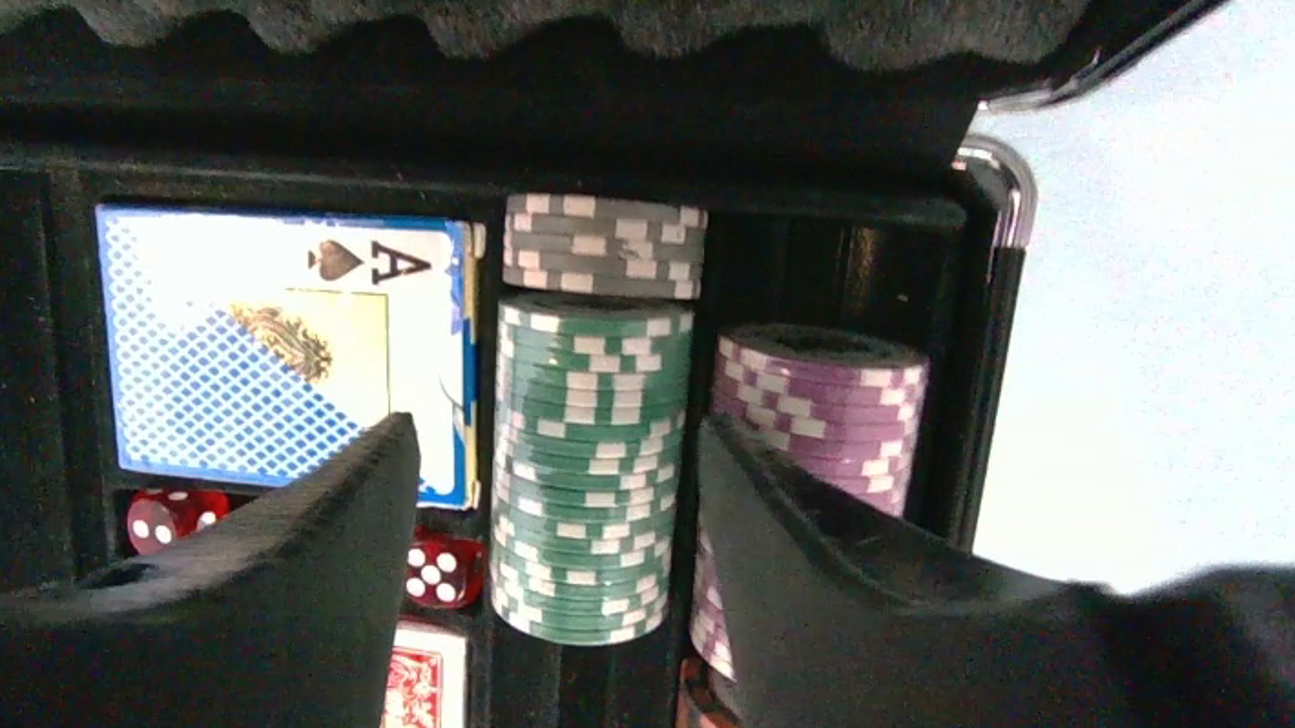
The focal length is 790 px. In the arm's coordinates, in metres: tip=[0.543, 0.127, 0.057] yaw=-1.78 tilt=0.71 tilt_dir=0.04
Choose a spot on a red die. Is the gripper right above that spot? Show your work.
Red die: pixel (444, 582)
Spot straight below the gripper: (556, 431)
Error right in the image ≈ -0.031 m
Error up in the image ≈ -0.045 m
Image right, in the arm's axes = (cos(yaw), sin(yaw)) = (cos(-1.78), sin(-1.78)) = (-0.208, -0.978)
Image up, in the arm's axes = (-sin(yaw), cos(yaw)) = (0.978, -0.208)
Move = error right × image right + error up × image up = -0.031 × (-0.208, -0.978) + (-0.045) × (0.978, -0.208) = (-0.038, 0.040) m
Goal = tip + move = (0.543, 0.127) + (-0.038, 0.040) = (0.505, 0.167) m
Length of the move = √((-0.038)² + 0.040²) = 0.055 m
Lined up (within 0.02 m)? 0.055 ≥ 0.02, so no
